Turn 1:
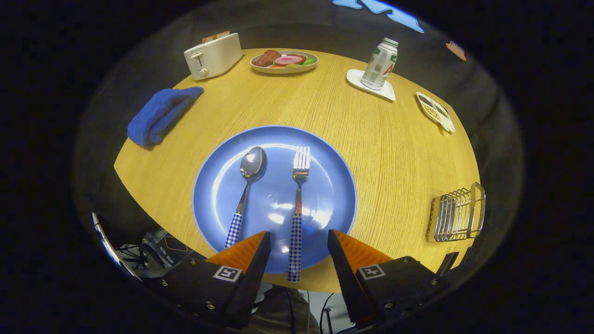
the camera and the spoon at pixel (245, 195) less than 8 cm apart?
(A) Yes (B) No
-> (B) No
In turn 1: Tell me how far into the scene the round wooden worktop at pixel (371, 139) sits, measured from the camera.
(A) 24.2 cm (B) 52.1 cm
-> (A) 24.2 cm
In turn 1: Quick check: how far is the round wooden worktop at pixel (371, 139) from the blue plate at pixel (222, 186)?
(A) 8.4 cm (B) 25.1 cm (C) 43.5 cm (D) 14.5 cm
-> (B) 25.1 cm
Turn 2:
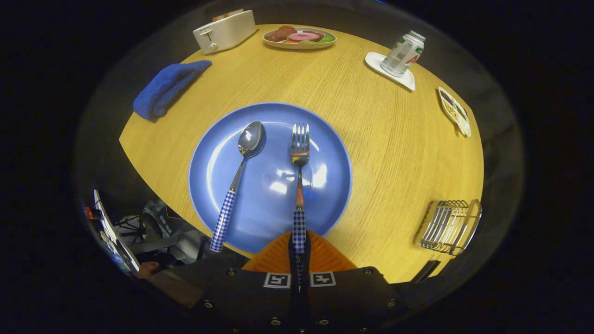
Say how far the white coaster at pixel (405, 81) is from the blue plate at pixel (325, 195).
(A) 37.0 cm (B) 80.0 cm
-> (A) 37.0 cm
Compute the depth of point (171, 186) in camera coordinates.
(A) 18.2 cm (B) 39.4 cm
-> (A) 18.2 cm
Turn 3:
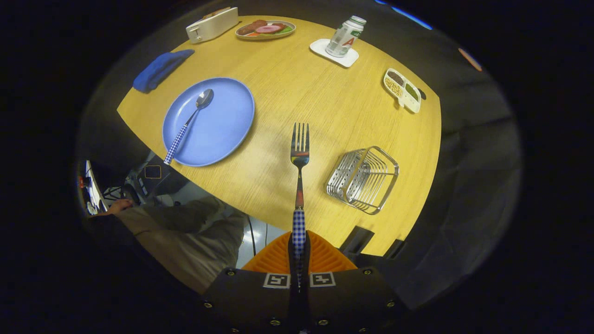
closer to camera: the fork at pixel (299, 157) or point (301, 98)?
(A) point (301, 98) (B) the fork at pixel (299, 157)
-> (B) the fork at pixel (299, 157)
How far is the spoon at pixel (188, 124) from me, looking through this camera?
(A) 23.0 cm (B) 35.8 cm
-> (A) 23.0 cm
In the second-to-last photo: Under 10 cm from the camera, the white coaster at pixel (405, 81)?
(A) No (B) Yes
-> (A) No
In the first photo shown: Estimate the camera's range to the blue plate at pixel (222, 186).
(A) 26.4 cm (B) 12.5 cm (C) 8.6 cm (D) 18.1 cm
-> (D) 18.1 cm
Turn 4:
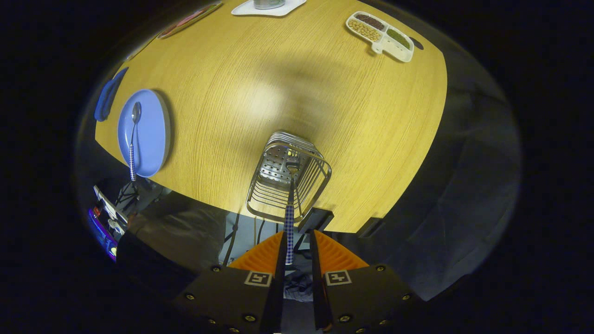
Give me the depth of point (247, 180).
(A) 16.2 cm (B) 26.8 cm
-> (B) 26.8 cm
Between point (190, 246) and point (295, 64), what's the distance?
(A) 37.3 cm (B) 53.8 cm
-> (B) 53.8 cm
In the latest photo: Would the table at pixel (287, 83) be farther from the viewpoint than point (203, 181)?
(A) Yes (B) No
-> (B) No
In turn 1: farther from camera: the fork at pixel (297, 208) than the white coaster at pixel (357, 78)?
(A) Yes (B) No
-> (B) No
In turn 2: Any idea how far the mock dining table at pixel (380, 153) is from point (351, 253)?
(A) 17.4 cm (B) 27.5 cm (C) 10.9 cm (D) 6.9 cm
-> (A) 17.4 cm
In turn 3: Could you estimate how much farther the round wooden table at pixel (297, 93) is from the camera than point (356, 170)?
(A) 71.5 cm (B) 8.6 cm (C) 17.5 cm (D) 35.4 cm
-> (B) 8.6 cm
